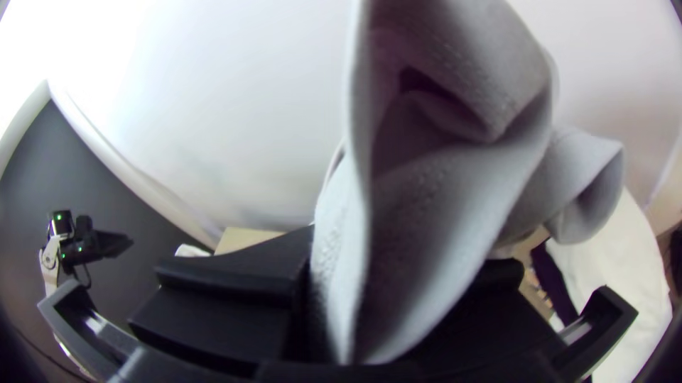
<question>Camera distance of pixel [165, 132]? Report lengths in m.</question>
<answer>0.560 metres</answer>
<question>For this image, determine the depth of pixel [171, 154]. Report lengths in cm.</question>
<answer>64.6 centimetres</answer>
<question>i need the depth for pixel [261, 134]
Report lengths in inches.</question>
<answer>18.8 inches</answer>
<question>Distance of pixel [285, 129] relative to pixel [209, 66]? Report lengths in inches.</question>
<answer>7.4 inches</answer>
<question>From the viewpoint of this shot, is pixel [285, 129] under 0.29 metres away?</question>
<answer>Nope</answer>
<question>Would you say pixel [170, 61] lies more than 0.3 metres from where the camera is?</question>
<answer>Yep</answer>
